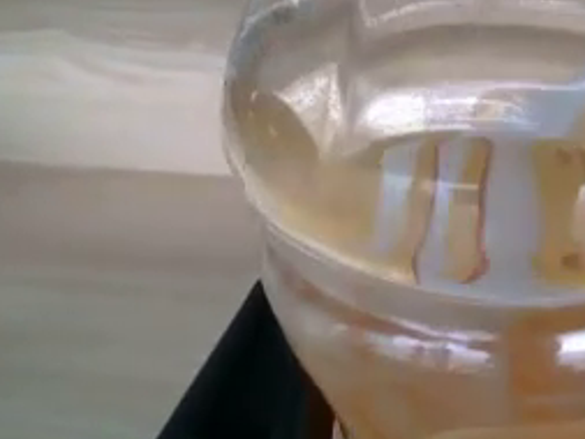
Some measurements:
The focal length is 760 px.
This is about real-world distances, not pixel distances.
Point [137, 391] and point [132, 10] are 31.0cm apart.
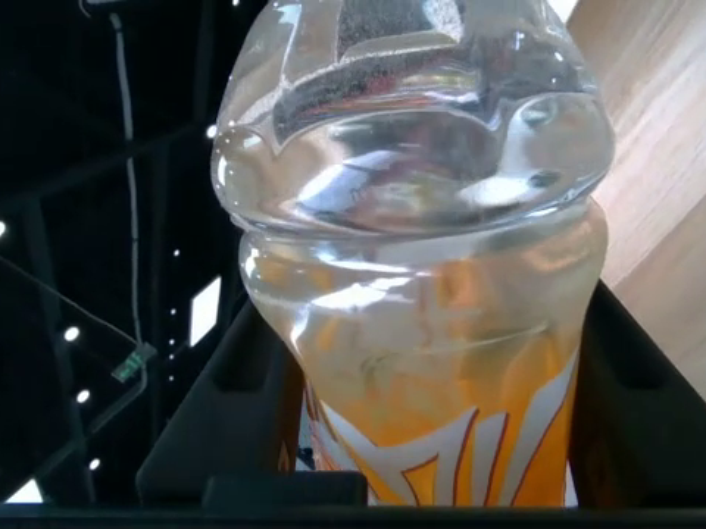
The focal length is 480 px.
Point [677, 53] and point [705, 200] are 12.1cm apart.
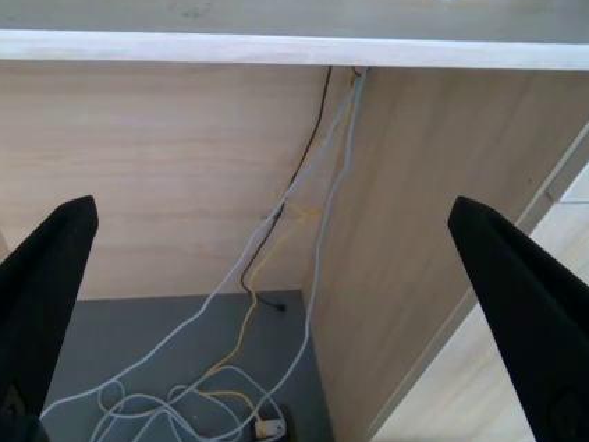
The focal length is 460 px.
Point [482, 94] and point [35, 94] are 70.2cm apart.
